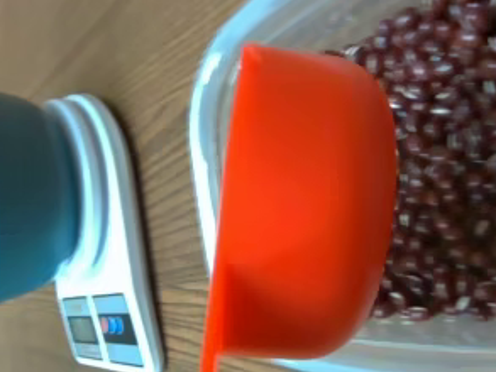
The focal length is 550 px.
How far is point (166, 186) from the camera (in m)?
0.367
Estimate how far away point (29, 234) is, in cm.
36.0
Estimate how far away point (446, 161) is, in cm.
16.3
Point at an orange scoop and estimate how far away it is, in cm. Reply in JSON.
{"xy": [308, 185], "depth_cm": 9.1}
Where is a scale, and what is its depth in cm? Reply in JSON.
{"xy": [102, 279], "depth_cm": 41.1}
